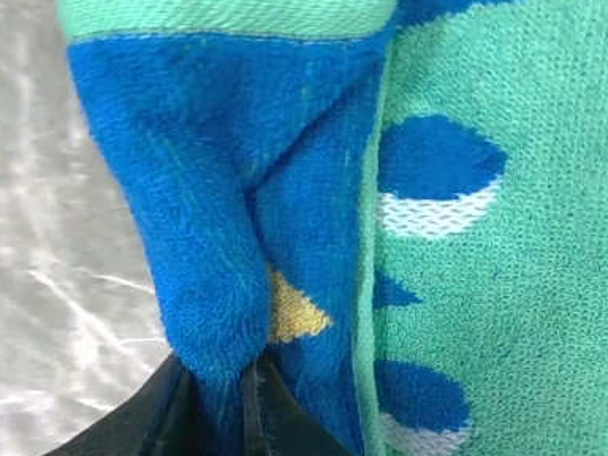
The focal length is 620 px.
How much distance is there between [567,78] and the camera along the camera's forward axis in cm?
12.0

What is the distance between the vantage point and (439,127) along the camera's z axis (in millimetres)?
129

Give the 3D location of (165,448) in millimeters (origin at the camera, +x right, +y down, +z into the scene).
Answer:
(-20, 31, 85)

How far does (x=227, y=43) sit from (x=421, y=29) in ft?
0.138

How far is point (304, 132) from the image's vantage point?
0.403 feet

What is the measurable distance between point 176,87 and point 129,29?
0.040 feet

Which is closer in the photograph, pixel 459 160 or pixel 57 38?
pixel 459 160

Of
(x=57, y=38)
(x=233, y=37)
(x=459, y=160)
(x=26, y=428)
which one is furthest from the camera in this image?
(x=26, y=428)

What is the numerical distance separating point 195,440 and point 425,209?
0.067 m

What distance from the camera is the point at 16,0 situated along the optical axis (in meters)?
0.169

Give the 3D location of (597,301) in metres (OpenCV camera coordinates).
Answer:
(0.056, 0.014, 0.124)

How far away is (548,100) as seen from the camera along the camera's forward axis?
0.122 m

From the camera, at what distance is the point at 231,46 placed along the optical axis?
0.354 feet

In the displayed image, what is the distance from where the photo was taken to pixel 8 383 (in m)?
0.196

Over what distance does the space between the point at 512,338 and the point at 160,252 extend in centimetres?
7.4

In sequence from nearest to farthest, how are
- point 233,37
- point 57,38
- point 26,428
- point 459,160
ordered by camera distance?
1. point 233,37
2. point 459,160
3. point 57,38
4. point 26,428

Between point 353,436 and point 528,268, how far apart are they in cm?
5.2

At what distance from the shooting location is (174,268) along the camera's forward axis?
0.393ft

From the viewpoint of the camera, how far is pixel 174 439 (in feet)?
0.310

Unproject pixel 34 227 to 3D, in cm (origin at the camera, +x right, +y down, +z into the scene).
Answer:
(-8.1, 0.0, 18.0)

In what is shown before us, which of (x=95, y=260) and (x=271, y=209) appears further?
(x=95, y=260)

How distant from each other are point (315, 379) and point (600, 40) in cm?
8.4
